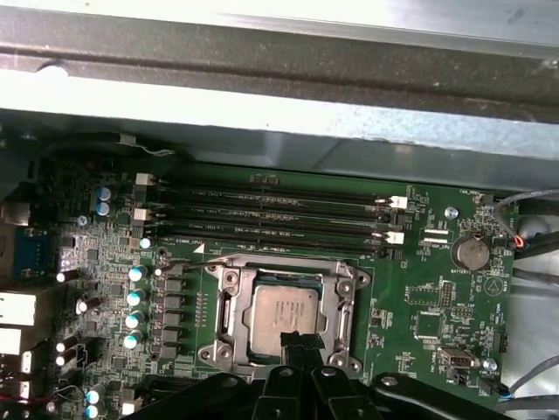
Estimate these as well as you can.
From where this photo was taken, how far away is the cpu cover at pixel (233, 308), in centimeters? 21.0 centimeters
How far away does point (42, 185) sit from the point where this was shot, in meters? 0.209 meters
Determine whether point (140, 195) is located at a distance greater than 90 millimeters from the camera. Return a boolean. True
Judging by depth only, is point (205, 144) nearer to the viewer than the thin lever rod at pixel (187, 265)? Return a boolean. True
